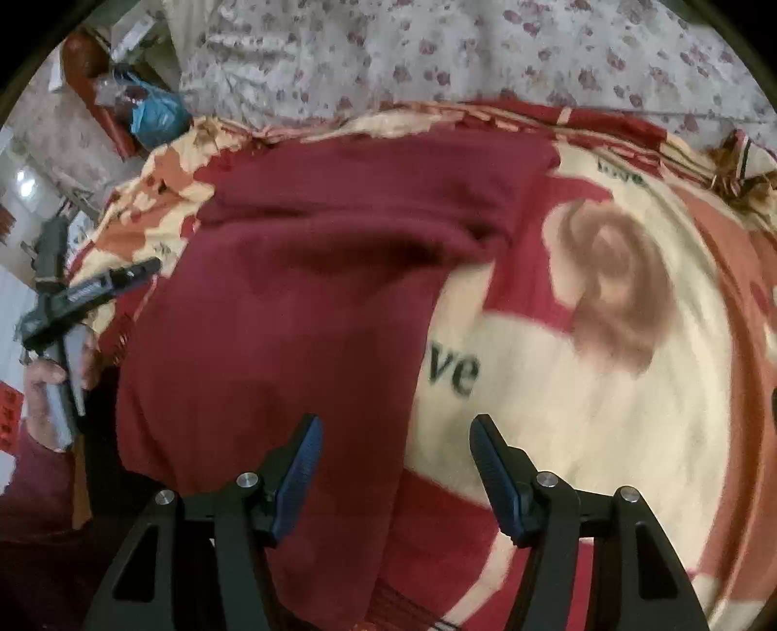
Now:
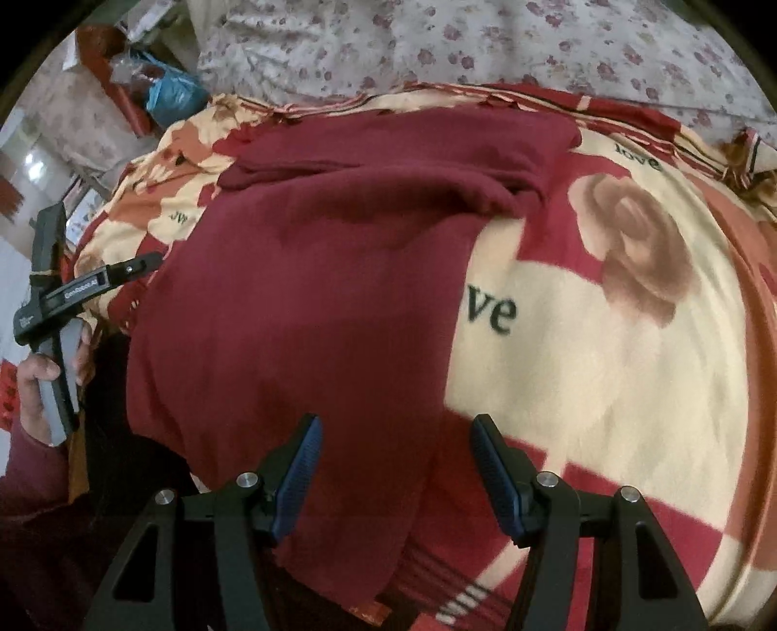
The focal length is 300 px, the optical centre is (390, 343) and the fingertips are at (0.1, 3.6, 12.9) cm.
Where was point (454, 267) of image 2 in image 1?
[418, 324]
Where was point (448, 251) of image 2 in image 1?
[413, 306]
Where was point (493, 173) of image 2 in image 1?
[461, 215]
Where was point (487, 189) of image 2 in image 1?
[452, 237]
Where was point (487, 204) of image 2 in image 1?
[452, 254]
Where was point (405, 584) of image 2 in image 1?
[380, 617]
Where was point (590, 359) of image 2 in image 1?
[554, 417]
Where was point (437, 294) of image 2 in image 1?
[400, 353]
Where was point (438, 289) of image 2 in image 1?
[401, 348]
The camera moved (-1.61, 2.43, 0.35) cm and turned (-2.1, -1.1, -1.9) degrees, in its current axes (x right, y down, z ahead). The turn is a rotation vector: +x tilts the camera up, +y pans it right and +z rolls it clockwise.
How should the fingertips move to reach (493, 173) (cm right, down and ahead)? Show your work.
In image 1: (461, 215)
Lens distortion: too large to triangulate
Depth ≈ 15.4 cm
Right of the camera ≈ 6.2 cm
Down from the camera ≈ -10.4 cm
Offset = (right, down, depth) - fingertips = (6.2, -10.4, 15.4) - (0.1, 3.6, 12.9) = (6.1, -14.0, 2.5) cm
Between the fingers? no
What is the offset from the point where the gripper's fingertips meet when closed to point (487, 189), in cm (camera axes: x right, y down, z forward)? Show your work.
In image 1: (452, 237)
Lens distortion: too large to triangulate
Depth ≈ 13.9 cm
Right of the camera ≈ 5.1 cm
Down from the camera ≈ -8.3 cm
Offset = (right, down, depth) - fingertips = (5.1, -8.3, 13.9) - (0.1, 3.6, 12.9) = (5.0, -11.9, 1.0) cm
Between the fingers? no
